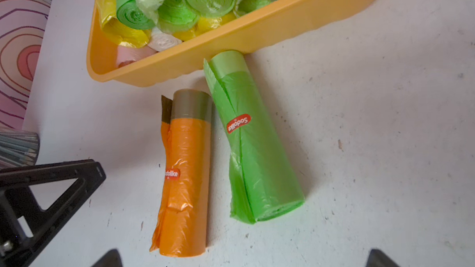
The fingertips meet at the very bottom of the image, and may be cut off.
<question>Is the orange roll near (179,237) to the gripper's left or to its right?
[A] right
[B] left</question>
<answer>[B]</answer>
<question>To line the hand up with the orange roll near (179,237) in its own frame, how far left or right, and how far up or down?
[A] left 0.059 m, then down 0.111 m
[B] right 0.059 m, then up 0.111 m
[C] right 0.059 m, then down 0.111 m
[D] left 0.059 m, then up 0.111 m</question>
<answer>[A]</answer>
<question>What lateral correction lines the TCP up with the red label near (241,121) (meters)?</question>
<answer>left 0.003 m</answer>
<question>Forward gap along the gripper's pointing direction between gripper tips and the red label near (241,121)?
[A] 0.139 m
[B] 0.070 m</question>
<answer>[A]</answer>
